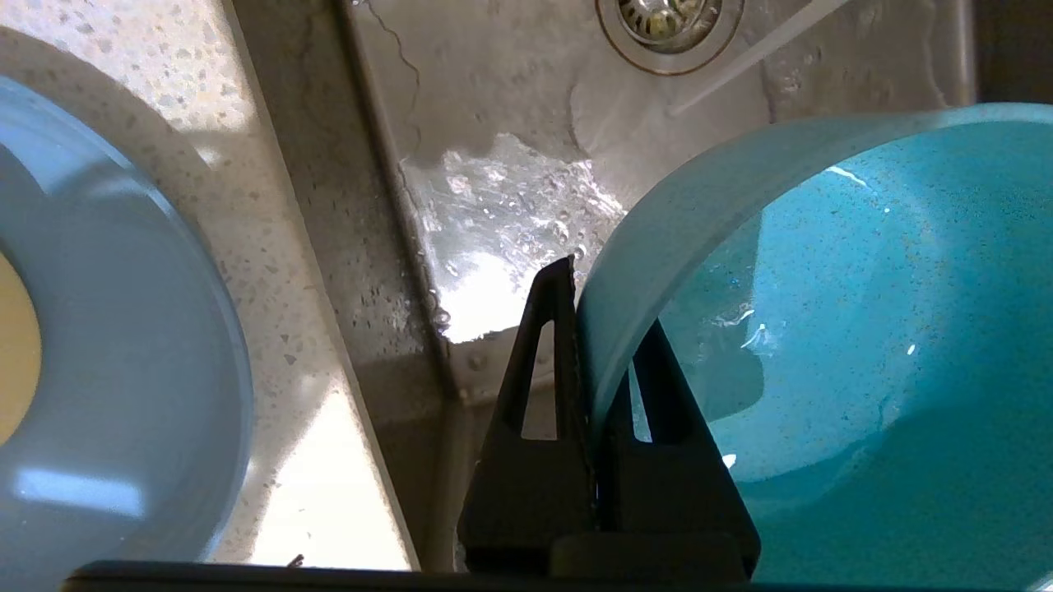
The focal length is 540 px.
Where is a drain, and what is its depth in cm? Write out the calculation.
Position in the image: (667, 34)
Endpoints: (607, 37), (731, 37)
Span in pixels = 731 − 607 = 124 px
Real span ≈ 9.8 cm
Depth = focal length × real span ÷ span in pixels = 540 × 9.8 ÷ 124 = 42.7 cm
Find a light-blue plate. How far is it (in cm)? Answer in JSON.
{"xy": [126, 450], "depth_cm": 17.7}
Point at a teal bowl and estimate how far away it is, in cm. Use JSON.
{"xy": [832, 256], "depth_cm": 13.4}
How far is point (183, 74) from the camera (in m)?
0.17
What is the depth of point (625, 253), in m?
0.10
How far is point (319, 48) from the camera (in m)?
0.29
